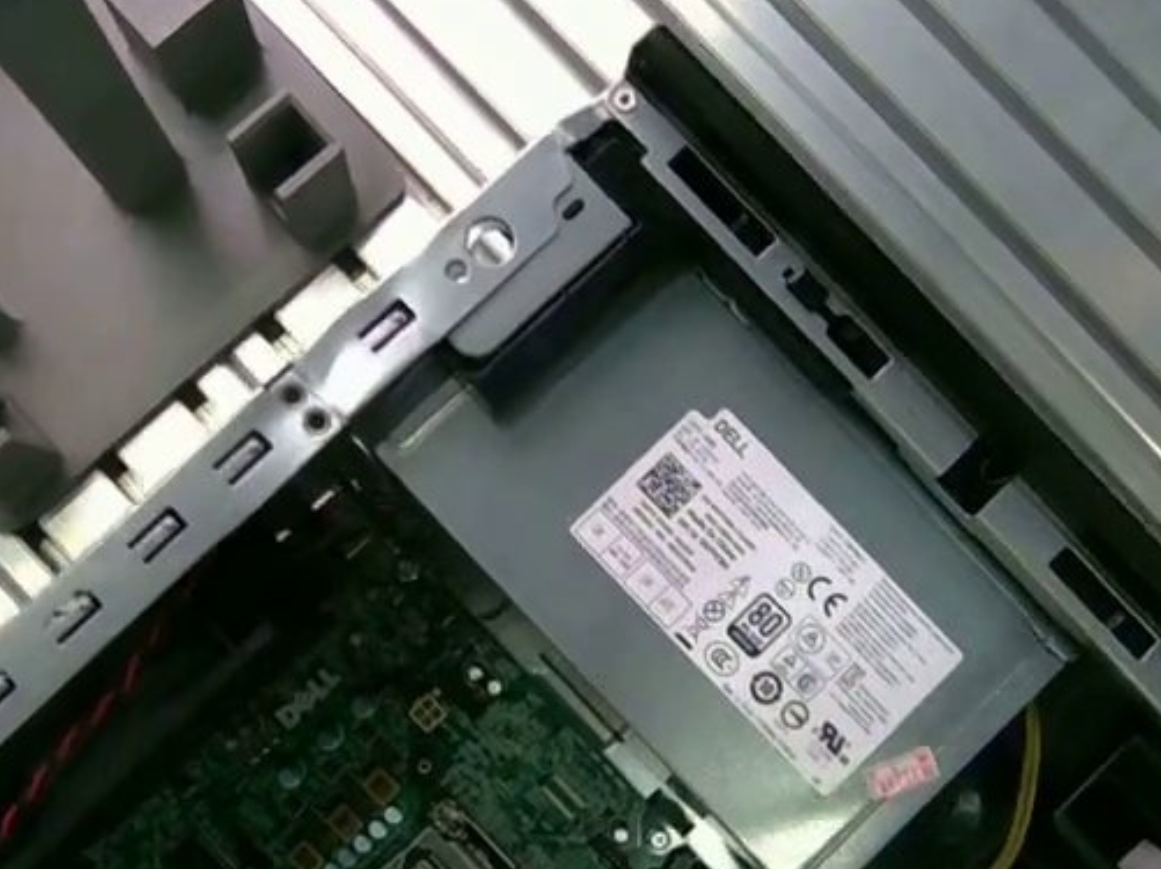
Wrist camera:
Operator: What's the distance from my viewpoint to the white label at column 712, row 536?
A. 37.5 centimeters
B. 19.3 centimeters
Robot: B
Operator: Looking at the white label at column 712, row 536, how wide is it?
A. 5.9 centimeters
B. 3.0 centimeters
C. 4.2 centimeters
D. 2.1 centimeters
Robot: C
